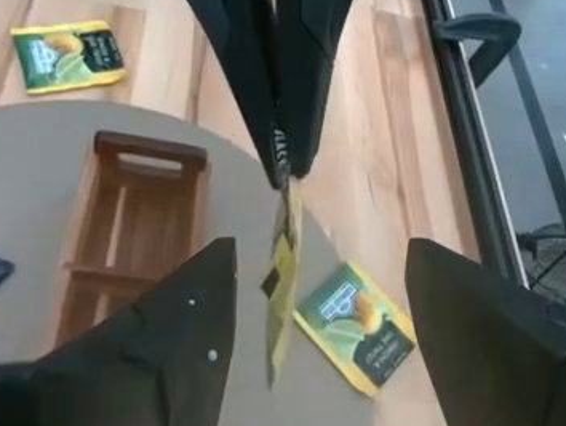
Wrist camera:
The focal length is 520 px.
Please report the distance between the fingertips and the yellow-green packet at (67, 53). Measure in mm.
The yellow-green packet at (67, 53) is 366 mm away.

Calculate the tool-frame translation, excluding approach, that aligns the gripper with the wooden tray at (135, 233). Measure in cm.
Shift 10.9 cm left and 10.6 cm down.

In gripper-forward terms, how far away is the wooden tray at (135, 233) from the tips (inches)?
Approximately 8.5 in.

